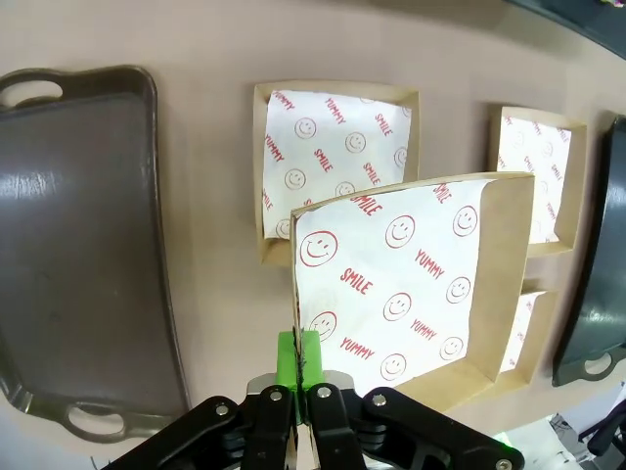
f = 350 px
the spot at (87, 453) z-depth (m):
0.37
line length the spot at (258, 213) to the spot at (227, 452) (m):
0.22
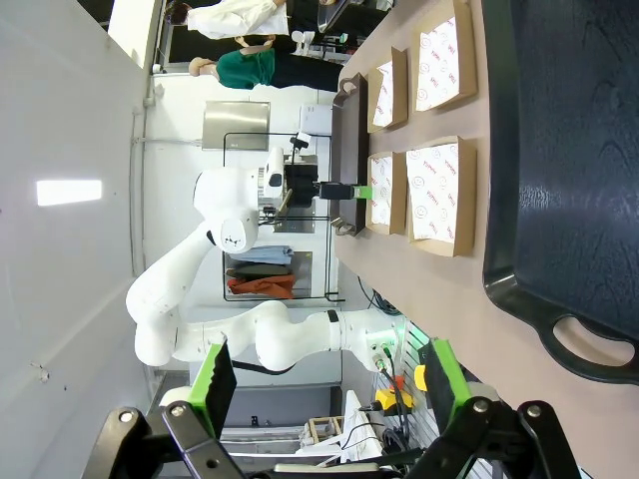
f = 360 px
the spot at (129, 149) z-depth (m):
3.48
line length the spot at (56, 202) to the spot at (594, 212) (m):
2.95
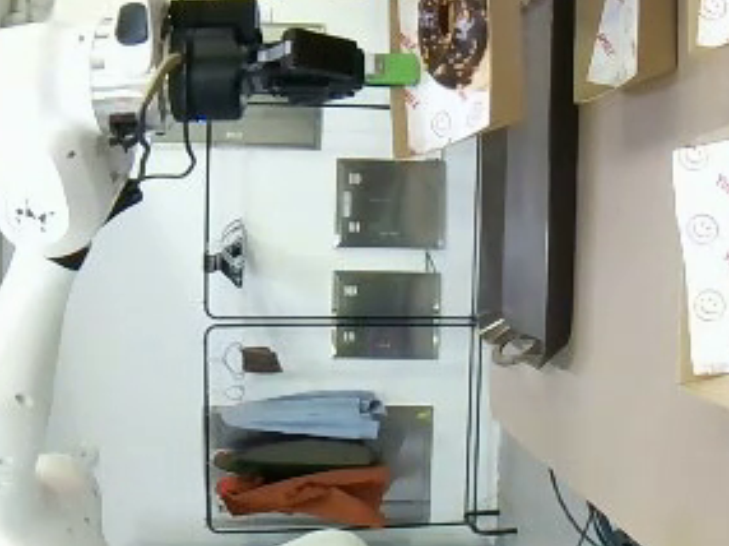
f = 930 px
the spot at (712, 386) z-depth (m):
0.49
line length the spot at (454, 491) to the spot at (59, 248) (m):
3.74
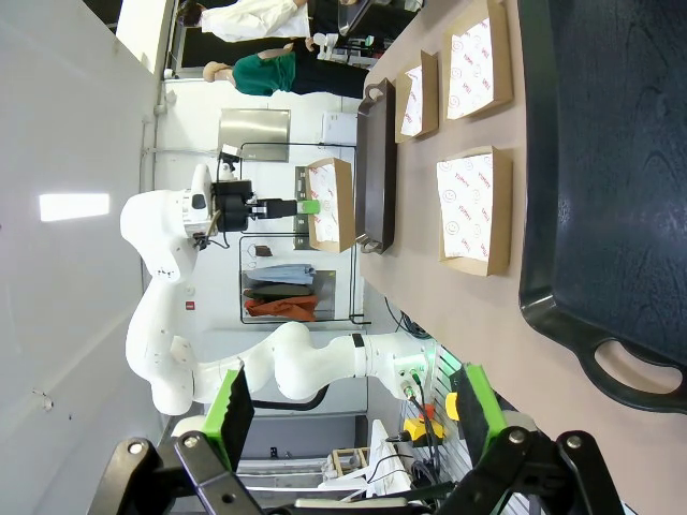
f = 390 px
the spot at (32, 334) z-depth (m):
1.83
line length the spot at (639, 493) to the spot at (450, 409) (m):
0.59
